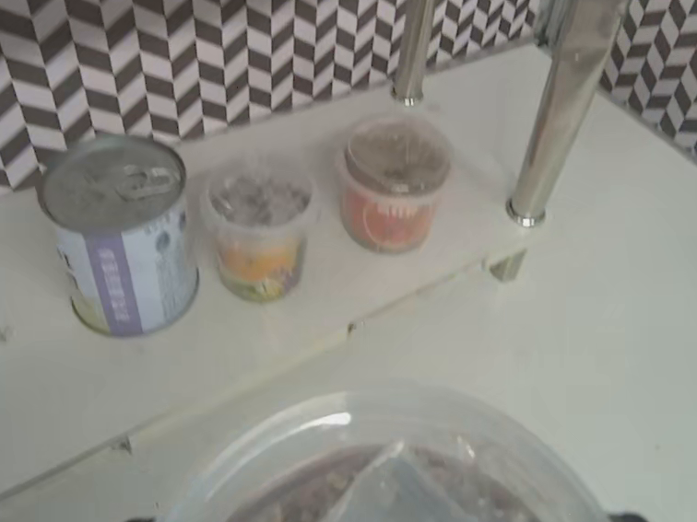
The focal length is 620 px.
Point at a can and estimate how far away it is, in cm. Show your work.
Location: (112, 190)
Opposite edges: (96, 137), (158, 328)
Apparent span = √((158 - 96)² + (328 - 137)²) = 201 px
Actual span ≈ 11.0 cm
Distance = focal length · actual span / apparent span = 620 · 11.0 / 201 = 33.9 cm
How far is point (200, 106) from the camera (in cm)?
58.7
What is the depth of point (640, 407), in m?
0.45
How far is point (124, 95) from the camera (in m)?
0.54
